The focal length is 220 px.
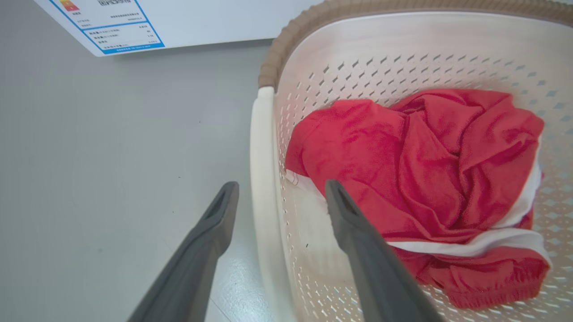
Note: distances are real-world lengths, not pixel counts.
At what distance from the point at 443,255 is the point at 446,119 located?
0.430ft

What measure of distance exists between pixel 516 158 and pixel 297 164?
19.8 centimetres

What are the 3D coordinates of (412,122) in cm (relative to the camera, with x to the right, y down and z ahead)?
(12.8, -4.8, 22.1)

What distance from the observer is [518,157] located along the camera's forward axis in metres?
0.184

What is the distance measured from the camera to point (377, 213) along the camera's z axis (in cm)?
21.4

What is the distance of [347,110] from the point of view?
0.753 feet

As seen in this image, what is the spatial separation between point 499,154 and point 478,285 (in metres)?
0.116

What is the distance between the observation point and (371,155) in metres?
0.232

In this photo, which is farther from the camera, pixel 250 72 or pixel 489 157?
pixel 250 72

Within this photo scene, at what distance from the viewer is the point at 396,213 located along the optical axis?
8.23 inches

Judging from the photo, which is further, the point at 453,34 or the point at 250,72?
the point at 250,72

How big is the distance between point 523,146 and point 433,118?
77 mm

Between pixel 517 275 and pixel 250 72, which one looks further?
pixel 250 72

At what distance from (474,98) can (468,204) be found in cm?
11.0

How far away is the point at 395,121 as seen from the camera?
9.01 inches

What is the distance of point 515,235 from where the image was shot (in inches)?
6.70

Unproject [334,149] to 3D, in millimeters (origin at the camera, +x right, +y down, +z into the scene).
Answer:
(51, -22, 230)

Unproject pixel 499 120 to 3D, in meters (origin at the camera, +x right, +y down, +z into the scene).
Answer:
(0.199, -0.047, 0.196)

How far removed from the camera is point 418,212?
0.209 metres

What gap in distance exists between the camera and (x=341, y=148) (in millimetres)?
231

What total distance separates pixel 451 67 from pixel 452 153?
85 mm
